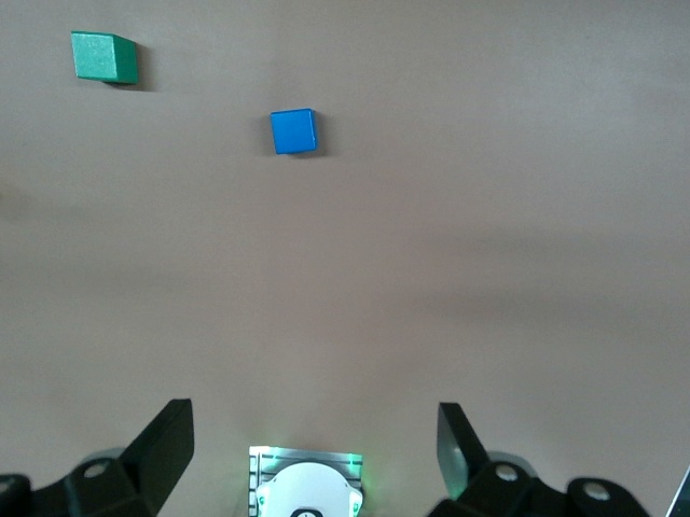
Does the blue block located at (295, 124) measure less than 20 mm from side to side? no
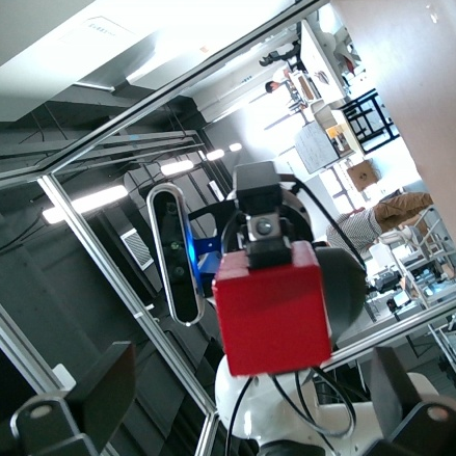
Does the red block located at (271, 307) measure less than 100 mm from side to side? yes
